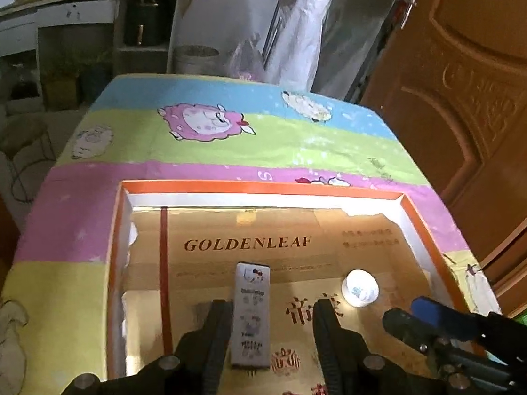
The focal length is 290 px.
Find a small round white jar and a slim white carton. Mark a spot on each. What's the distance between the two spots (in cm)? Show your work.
Small round white jar: at (361, 288), depth ≈ 22.8 cm
Slim white carton: at (250, 314), depth ≈ 18.9 cm
Gap across the image ≈ 8.8 cm
Depth gap = 22.8 - 18.9 = 3.9 cm
Straight-line distance = √(gap across the image² + depth gap²) = √(8.8² + 3.9²) = 9.6 cm
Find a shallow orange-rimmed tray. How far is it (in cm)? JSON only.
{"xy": [115, 262], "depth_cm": 18.1}
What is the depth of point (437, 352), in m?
0.129
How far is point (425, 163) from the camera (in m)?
0.756
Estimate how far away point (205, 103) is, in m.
0.396
